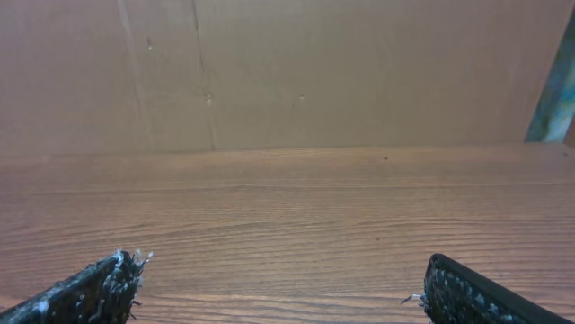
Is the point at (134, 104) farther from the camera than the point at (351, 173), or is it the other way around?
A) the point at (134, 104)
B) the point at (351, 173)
A
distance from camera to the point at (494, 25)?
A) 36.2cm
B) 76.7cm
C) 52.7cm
C
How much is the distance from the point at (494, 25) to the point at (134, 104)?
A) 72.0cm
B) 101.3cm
A
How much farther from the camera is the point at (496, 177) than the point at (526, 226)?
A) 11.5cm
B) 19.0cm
A
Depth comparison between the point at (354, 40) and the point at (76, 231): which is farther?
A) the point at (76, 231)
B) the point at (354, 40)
B
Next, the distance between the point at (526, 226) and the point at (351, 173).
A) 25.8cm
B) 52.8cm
A
